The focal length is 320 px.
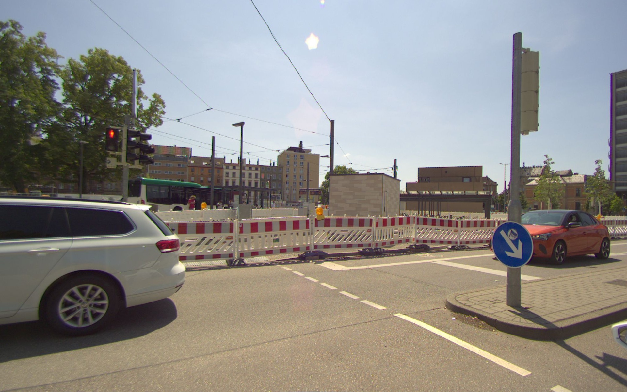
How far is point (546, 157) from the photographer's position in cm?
2698

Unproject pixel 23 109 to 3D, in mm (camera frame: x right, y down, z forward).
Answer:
(-29659, -8687, 32640)

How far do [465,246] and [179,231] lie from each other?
1084 centimetres

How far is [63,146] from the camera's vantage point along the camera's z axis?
3651cm

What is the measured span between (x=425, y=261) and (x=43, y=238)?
792cm

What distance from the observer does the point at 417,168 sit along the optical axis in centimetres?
5075

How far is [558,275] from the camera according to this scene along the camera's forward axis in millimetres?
6149

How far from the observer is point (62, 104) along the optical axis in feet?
141

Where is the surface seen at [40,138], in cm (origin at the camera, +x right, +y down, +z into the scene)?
(-3410, -717, 3987)

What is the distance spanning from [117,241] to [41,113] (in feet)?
142

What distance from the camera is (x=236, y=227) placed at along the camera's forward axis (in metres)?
8.02

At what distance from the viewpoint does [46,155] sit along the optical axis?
33890mm

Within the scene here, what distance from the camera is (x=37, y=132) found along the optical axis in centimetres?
3644

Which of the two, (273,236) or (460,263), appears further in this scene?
(273,236)

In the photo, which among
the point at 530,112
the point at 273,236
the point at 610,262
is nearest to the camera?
the point at 530,112

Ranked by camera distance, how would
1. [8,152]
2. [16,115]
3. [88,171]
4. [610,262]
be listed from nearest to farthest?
[610,262] → [16,115] → [8,152] → [88,171]

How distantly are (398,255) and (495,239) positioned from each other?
5.09 metres

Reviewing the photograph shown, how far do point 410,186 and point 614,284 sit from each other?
37.5m

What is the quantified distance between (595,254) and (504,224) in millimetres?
8293

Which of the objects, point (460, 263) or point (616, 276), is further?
point (460, 263)

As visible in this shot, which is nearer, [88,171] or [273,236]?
[273,236]

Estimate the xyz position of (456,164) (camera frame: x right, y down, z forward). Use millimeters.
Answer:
(21059, -4906, 48260)

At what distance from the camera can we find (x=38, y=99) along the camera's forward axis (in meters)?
36.5
